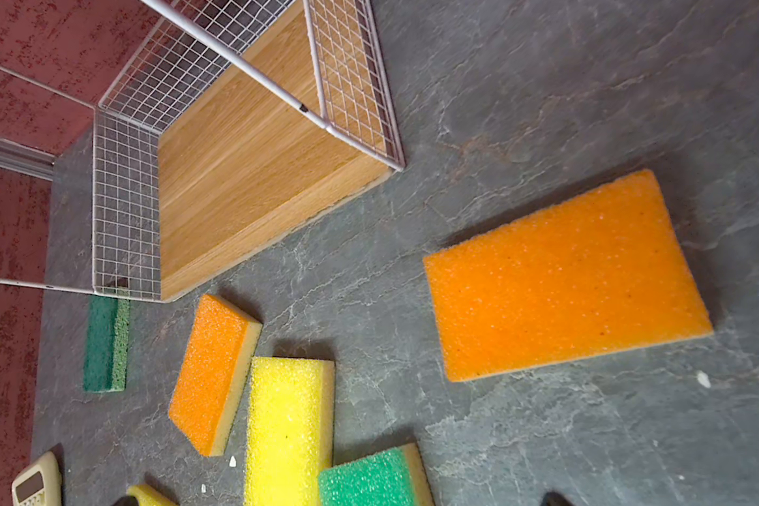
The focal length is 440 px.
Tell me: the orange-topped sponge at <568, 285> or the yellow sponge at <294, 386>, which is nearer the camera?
The orange-topped sponge.

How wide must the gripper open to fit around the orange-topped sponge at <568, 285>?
About 6.9cm.

